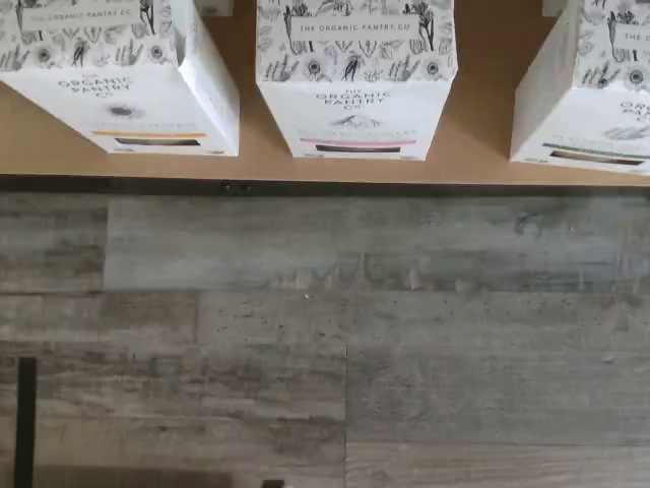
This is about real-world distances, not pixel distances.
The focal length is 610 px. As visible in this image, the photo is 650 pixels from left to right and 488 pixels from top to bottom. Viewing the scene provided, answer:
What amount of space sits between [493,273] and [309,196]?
0.648ft

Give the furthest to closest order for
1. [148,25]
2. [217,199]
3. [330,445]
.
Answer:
1. [217,199]
2. [330,445]
3. [148,25]

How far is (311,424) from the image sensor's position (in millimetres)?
589

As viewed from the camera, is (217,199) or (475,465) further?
(217,199)

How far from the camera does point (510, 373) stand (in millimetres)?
585

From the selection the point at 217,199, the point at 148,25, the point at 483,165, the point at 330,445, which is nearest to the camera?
the point at 148,25

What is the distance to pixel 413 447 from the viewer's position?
0.580 metres

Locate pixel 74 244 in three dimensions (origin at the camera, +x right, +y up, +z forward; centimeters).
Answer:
(-26.4, 1.1, 62.7)

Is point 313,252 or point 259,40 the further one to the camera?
point 313,252

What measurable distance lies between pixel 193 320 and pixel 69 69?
29.2cm

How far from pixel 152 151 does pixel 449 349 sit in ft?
1.085

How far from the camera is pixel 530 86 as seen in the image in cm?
47.7

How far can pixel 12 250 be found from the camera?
63.0 cm

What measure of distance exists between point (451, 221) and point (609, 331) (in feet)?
0.595

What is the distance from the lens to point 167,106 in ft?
1.429

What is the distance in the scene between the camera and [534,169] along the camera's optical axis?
0.538m

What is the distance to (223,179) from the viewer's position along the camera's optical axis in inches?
21.96

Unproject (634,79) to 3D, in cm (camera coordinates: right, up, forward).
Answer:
(17.3, 10.1, 35.6)

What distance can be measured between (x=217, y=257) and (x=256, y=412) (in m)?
0.157

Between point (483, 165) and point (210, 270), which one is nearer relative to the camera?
point (483, 165)

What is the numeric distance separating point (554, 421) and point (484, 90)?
31.1cm

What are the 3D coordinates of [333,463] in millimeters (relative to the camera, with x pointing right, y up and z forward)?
(0, -197, 583)

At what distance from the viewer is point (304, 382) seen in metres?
0.595
